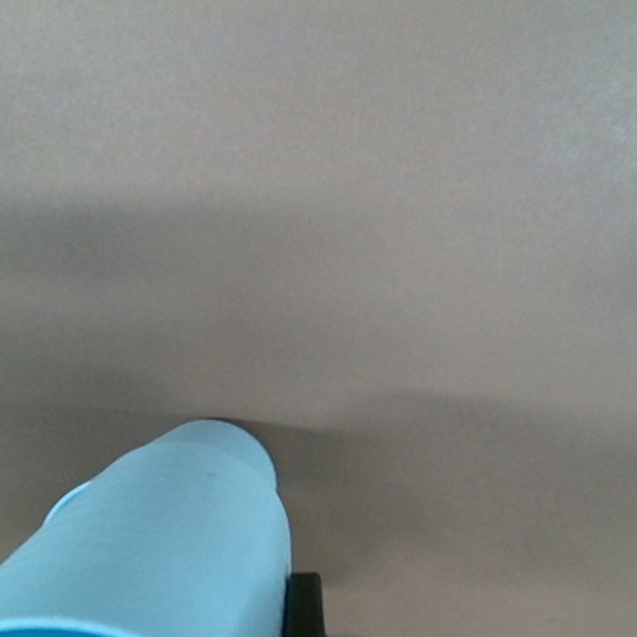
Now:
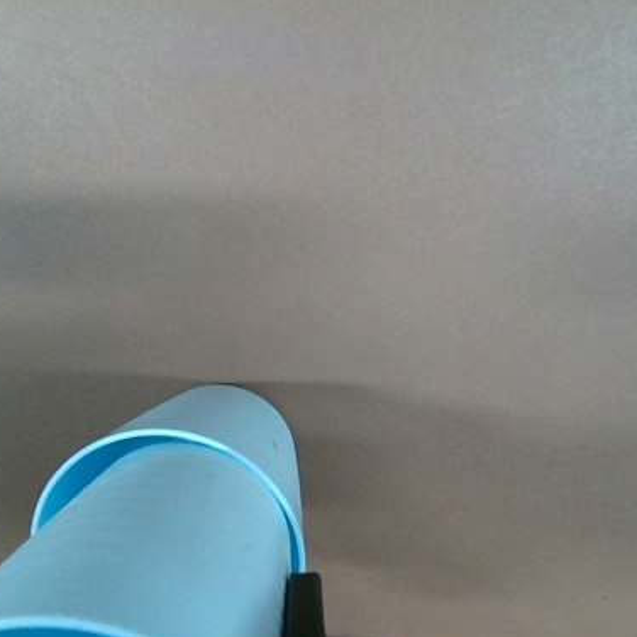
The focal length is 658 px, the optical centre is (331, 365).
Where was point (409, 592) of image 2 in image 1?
[373, 607]
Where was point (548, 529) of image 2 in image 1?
[496, 556]
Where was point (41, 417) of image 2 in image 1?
[56, 441]
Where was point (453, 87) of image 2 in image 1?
[412, 172]
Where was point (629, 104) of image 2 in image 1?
[564, 190]
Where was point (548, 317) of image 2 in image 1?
[495, 370]
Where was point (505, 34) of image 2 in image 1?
[456, 129]
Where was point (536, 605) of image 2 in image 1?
[487, 624]
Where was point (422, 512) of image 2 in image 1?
[385, 537]
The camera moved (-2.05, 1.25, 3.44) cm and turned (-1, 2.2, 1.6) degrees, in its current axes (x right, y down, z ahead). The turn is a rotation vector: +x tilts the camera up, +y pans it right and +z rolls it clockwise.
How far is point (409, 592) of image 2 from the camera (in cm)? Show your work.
Match in image 1: (373, 607)
Lens distortion: small
Corrected for the turn = (373, 607) rotated by (1, -2.2, -1.6) degrees = (354, 593)
Shift in x = 354 - 409 = -55 px
Pixels from centre = 354 - 331 = 23 px
Depth = (focal length × move right - pixels from centre × move ahead) / shift = (658 × (-2.05) - 23 × 3.44) / (-55) = (-1348.9 - 79.12) / (-55) = -1428.02 / (-55) = 26.0 cm
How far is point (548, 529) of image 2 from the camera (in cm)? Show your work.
Match in image 1: (496, 556)
Lens distortion: small
Corrected for the turn = (496, 556) rotated by (1, -2.2, -1.6) degrees = (474, 538)
Shift in x = 474 - 548 = -74 px
Pixels from centre = 474 - 331 = 143 px
Depth = (focal length × move right - pixels from centre × move ahead) / shift = (658 × (-2.05) - 143 × 3.44) / (-74) = (-1348.9 - 491.92) / (-74) = -1840.82 / (-74) = 24.9 cm
